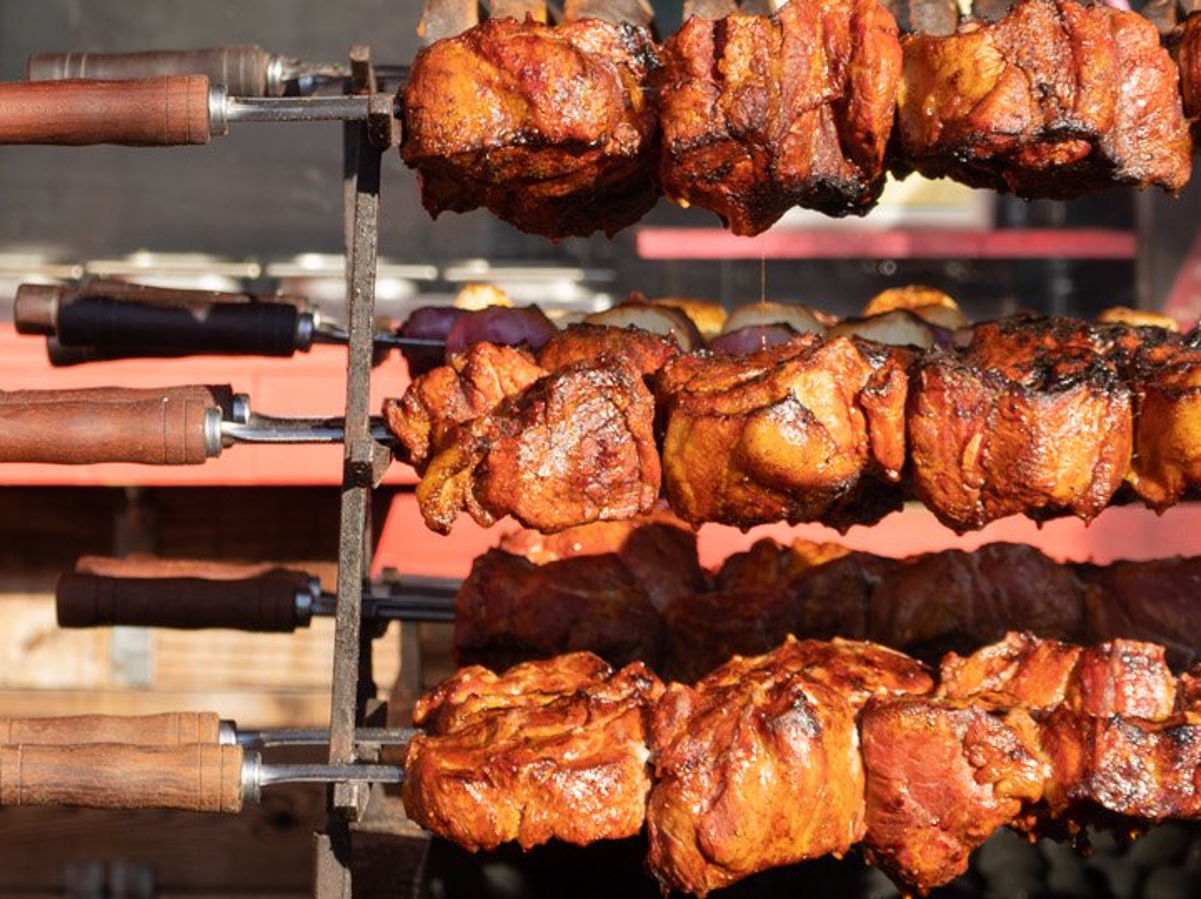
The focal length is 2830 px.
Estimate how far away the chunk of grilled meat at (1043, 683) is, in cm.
263.7
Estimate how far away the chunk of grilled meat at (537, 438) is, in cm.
276.8
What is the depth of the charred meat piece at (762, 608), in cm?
343.4
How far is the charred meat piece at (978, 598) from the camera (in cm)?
339.5
